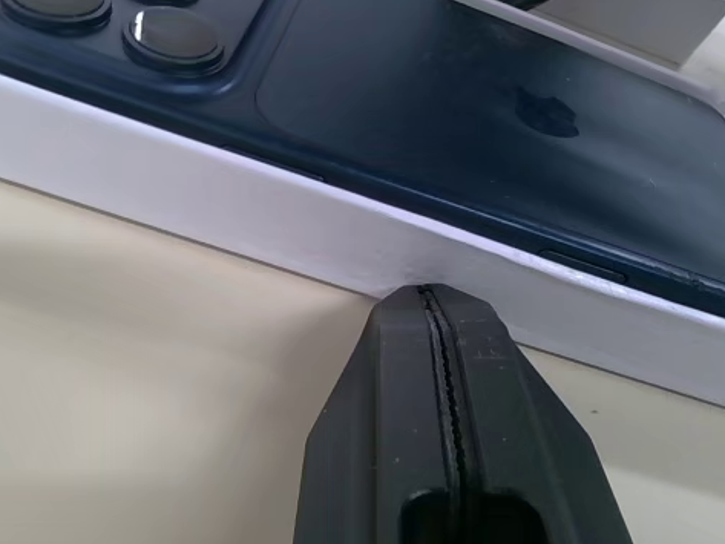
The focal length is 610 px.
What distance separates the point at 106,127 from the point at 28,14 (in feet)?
0.08

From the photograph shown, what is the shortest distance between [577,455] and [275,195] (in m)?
0.05

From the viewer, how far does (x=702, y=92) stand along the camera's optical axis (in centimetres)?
16.0

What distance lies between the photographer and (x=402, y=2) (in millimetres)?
142

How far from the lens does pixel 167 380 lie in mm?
91

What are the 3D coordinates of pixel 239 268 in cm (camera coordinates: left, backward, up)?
(2.1, -10.4, 0.1)

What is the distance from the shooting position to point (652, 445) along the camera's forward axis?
4.37 inches

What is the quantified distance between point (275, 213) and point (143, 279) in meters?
0.03

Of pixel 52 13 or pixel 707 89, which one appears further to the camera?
pixel 707 89

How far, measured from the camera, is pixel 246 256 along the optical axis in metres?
0.10

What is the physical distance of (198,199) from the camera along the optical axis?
93 millimetres

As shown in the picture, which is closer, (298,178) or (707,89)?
(298,178)

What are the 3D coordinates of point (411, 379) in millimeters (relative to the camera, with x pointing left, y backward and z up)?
(-5, -67, -12)

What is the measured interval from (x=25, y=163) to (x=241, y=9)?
47 millimetres

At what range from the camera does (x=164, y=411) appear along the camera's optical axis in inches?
3.50

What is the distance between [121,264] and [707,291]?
0.10 metres

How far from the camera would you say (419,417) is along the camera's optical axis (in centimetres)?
6.3

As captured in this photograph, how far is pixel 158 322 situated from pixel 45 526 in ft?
0.10

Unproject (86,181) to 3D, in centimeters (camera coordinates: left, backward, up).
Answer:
(4.4, -9.5, 1.4)

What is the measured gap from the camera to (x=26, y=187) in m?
0.10
